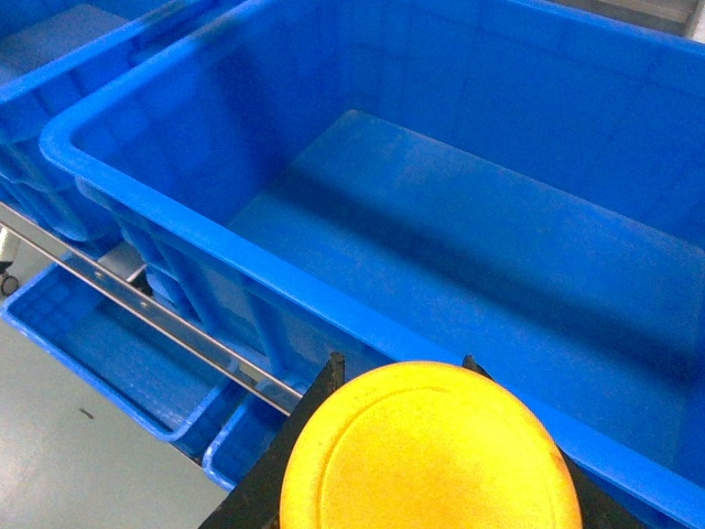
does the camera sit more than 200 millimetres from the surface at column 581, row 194 yes
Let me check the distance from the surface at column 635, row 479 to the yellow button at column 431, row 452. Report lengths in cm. about 12.5 centimetres
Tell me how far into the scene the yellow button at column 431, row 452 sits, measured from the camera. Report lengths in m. about 0.065 metres
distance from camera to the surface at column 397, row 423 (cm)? about 6.7 centimetres
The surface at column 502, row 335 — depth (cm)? about 36.1 centimetres
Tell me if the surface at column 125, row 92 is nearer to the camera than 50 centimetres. yes
